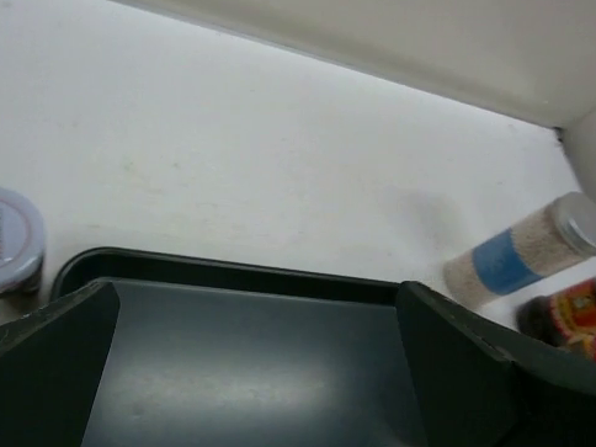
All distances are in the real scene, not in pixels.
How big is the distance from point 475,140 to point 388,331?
0.359 meters

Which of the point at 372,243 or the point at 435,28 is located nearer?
the point at 372,243

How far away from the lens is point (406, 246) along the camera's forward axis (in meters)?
0.523

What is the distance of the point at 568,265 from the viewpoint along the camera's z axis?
43.4 centimetres

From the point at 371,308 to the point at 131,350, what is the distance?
0.226m

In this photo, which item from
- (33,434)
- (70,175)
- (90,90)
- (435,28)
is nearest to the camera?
(33,434)

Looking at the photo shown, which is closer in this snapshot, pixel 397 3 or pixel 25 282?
pixel 25 282

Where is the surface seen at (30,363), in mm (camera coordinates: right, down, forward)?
(-55, 29, 94)

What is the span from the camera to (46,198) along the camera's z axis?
0.366 m

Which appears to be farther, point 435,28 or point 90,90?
point 435,28

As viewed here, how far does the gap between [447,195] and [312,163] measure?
0.188 m

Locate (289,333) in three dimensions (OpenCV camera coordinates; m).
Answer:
(-0.007, 0.094, 0.407)

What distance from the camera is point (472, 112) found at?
28.43 inches

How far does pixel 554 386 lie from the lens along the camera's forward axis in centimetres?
7.0

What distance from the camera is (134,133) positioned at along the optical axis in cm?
43.4

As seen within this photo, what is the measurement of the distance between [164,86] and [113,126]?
3.01 inches

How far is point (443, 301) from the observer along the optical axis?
4.83 inches

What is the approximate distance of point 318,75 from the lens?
0.596 m

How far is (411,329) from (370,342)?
0.316 metres

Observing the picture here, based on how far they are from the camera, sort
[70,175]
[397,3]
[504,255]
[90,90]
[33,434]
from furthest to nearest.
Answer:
[397,3], [504,255], [90,90], [70,175], [33,434]

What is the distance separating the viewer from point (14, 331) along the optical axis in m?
0.097

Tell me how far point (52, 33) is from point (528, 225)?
0.478 m

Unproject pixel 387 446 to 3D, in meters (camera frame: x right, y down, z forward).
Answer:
(0.074, 0.186, 0.398)
